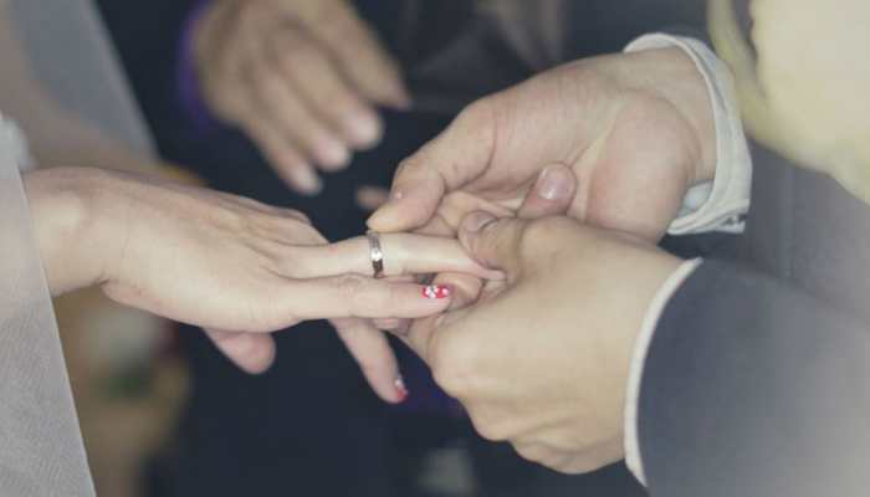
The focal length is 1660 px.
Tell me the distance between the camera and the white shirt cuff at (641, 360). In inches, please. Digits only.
24
